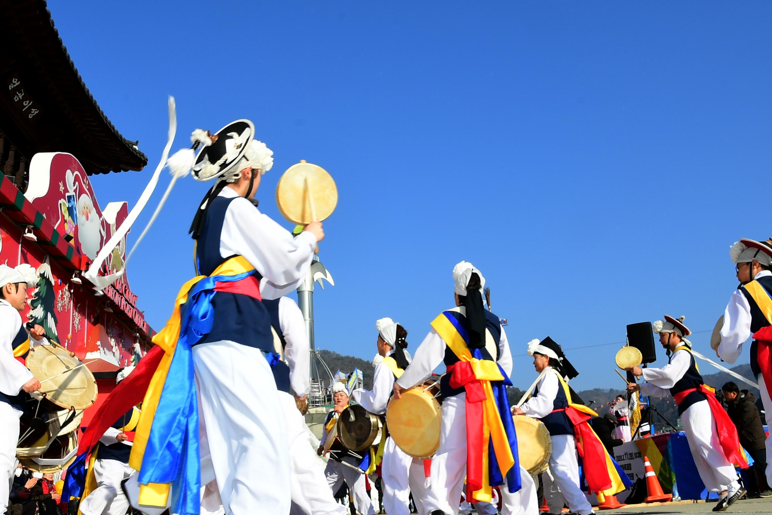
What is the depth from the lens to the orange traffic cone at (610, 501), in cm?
932.8
